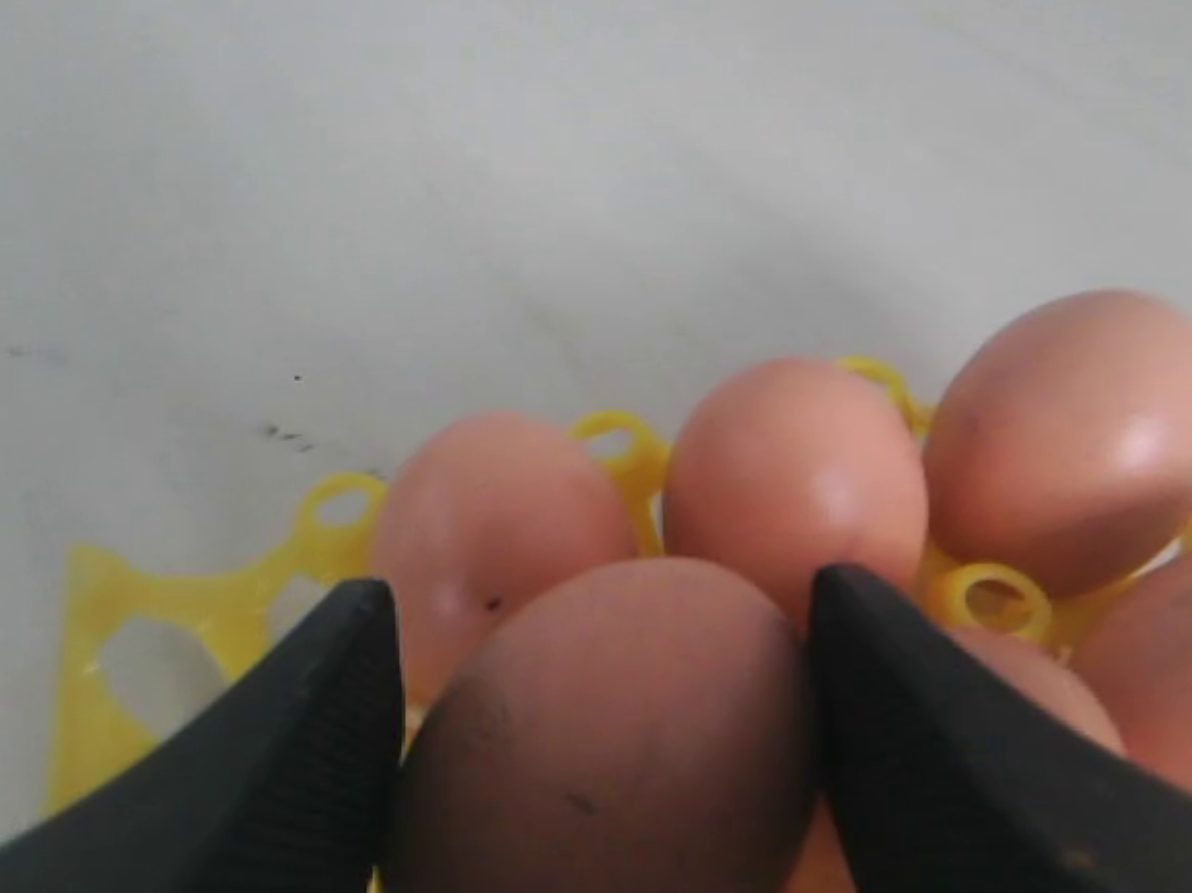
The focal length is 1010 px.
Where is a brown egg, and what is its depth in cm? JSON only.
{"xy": [616, 749], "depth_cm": 9.4}
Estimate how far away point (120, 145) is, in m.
0.318
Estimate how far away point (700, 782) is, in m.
0.094
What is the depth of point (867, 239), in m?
0.276
